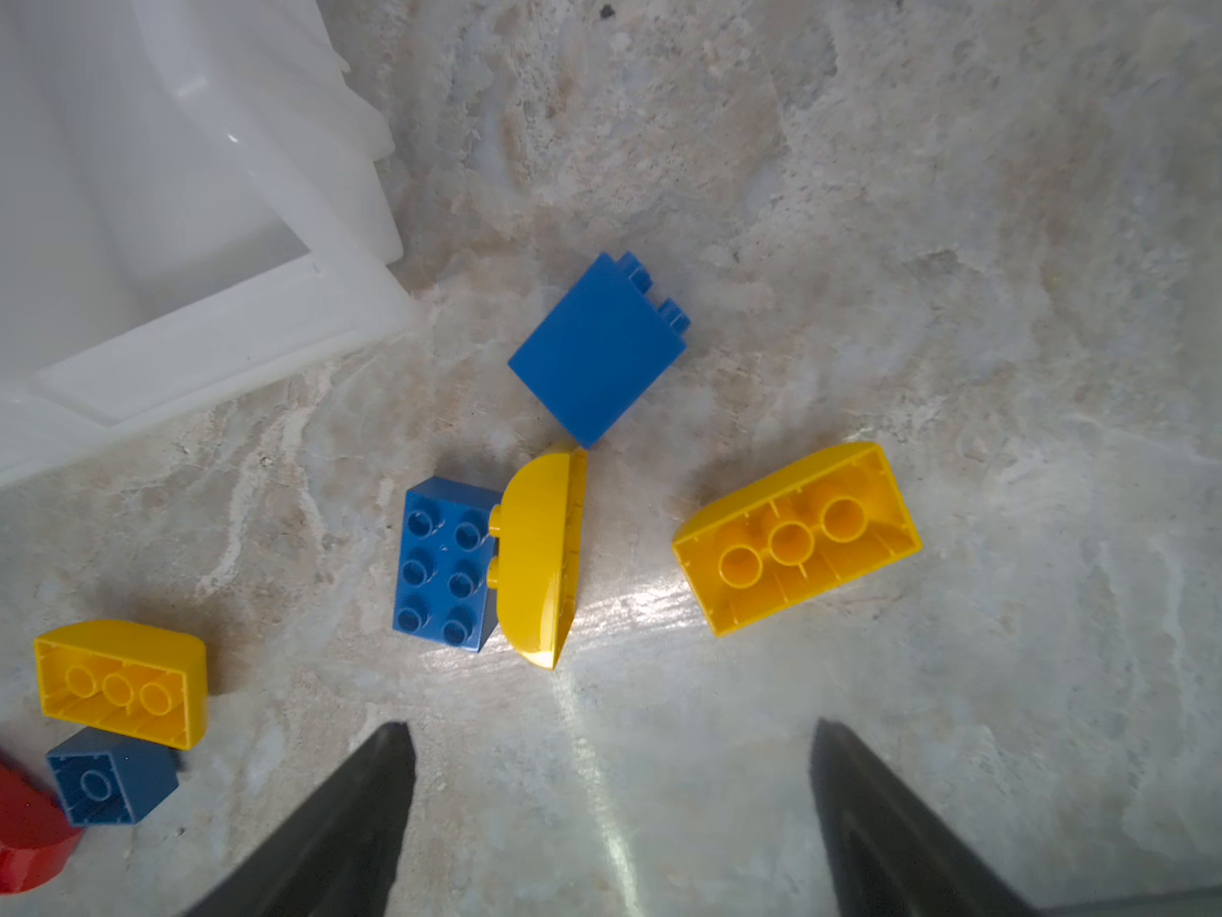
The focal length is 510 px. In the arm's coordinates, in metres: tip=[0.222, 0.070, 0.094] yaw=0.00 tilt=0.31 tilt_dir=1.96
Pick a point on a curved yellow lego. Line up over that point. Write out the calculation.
Curved yellow lego: at (536, 520)
Spot straight below the gripper: (658, 565)
Gap right in the image ≈ -0.034 m
Gap up in the image ≈ 0.024 m
Image right, in the arm's axes = (cos(yaw), sin(yaw)) = (cos(0.00), sin(0.00)) = (1.000, 0.000)
Image up, in the arm's axes = (-sin(yaw), cos(yaw)) = (0.000, 1.000)
Move = gap right × image right + gap up × image up = -0.034 × (1.000, 0.000) + 0.024 × (0.000, 1.000) = (-0.034, 0.024) m
New position = tip + move = (0.222, 0.070) + (-0.034, 0.024) = (0.188, 0.094) m
Distance to move = √((-0.034)² + 0.024²) = 0.042 m
Already lined up (within 0.02 m)? 0.042 ≥ 0.02, so no
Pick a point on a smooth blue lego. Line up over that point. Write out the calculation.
Smooth blue lego: at (607, 341)
Spot straight below the gripper: (658, 565)
Gap right in the image ≈ -0.012 m
Gap up in the image ≈ 0.071 m
Image right, in the arm's axes = (cos(yaw), sin(yaw)) = (cos(0.00), sin(0.00)) = (1.000, 0.000)
Image up, in the arm's axes = (-sin(yaw), cos(yaw)) = (0.000, 1.000)
Move = gap right × image right + gap up × image up = -0.012 × (1.000, 0.000) + 0.071 × (0.000, 1.000) = (-0.012, 0.071) m
New position = tip + move = (0.222, 0.070) + (-0.012, 0.071) = (0.210, 0.141) m
Distance to move = √((-0.012)² + 0.071²) = 0.072 m
Already lined up (within 0.02 m)? 0.072 ≥ 0.02, so no
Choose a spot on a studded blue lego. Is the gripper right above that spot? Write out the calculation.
Studded blue lego: at (113, 772)
Spot straight below the gripper: (658, 565)
Gap right in the image ≈ -0.218 m
Gap up in the image ≈ -0.087 m
Image right, in the arm's axes = (cos(yaw), sin(yaw)) = (cos(0.00), sin(0.00)) = (1.000, 0.000)
Image up, in the arm's axes = (-sin(yaw), cos(yaw)) = (0.000, 1.000)
Move = gap right × image right + gap up × image up = -0.218 × (1.000, 0.000) + (-0.087) × (0.000, 1.000) = (-0.218, -0.087) m
New position = tip + move = (0.222, 0.070) + (-0.218, -0.087) = (0.004, -0.017) m
Distance to move = √((-0.218)² + (-0.087)²) = 0.235 m
Lined up (within 0.02 m)? 0.235 ≥ 0.02, so no
